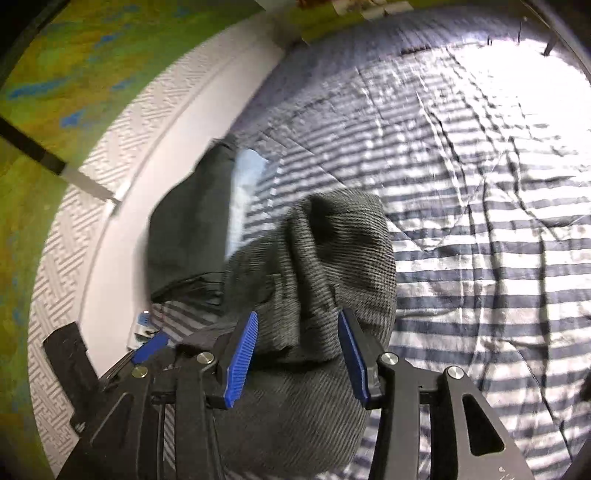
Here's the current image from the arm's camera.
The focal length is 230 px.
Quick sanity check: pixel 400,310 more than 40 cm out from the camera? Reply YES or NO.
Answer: NO.
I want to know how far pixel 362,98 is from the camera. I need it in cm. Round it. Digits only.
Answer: 34
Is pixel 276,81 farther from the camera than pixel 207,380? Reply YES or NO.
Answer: YES.
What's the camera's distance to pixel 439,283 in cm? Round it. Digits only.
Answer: 17
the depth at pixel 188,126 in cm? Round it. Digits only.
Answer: 64
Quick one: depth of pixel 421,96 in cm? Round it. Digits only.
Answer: 26
